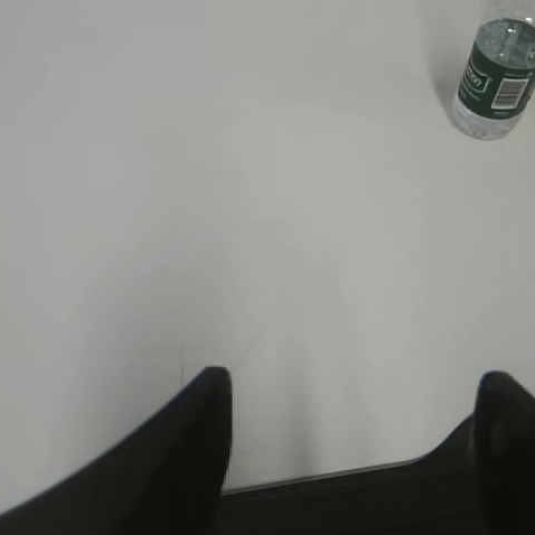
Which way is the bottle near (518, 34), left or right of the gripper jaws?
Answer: Right
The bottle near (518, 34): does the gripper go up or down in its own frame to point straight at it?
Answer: Up
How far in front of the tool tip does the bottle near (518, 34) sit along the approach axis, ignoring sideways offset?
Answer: 29.9 centimeters
